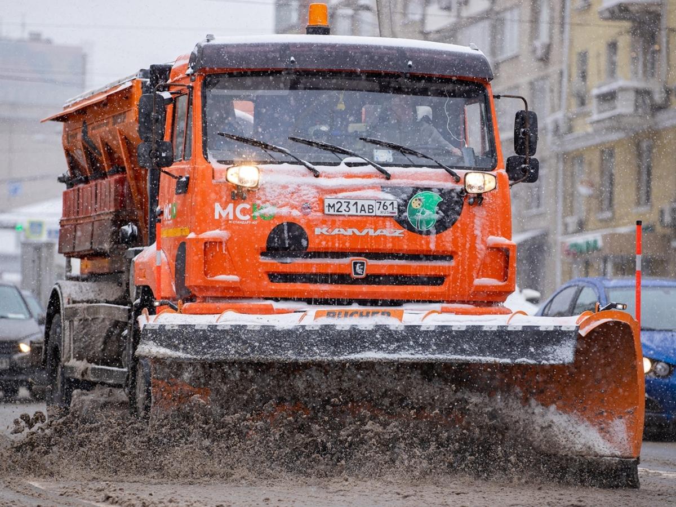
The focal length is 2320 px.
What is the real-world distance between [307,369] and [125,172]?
588 cm

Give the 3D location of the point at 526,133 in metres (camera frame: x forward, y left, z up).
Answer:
(15.96, -1.30, 0.83)

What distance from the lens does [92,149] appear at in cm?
2079

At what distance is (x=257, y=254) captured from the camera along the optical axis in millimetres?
14613

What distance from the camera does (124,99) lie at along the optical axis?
18.8m

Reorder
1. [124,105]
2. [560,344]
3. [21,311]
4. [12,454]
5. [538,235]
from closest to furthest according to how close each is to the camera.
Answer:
[560,344] → [12,454] → [124,105] → [21,311] → [538,235]

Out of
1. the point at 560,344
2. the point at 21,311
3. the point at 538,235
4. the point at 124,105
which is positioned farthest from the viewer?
the point at 538,235

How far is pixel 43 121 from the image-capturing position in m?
24.1

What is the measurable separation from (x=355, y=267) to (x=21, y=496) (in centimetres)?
312

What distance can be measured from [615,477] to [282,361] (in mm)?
2147

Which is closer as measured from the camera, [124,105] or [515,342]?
[515,342]

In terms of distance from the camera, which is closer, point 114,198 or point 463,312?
point 463,312

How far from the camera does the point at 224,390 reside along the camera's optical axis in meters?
13.7

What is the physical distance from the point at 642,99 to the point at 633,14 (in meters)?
2.31

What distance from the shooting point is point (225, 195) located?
48.1 ft

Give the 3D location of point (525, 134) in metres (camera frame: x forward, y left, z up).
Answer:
(15.98, -1.29, 0.82)

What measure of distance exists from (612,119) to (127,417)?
157 feet

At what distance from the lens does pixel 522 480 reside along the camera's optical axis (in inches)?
534

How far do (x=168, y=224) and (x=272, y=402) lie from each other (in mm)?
2694

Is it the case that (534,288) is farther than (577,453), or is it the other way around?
(534,288)

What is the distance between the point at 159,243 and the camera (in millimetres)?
15451

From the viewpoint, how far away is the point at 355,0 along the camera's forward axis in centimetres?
7262

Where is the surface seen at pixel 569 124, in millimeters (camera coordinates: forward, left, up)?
(69104, -6903, 3859)
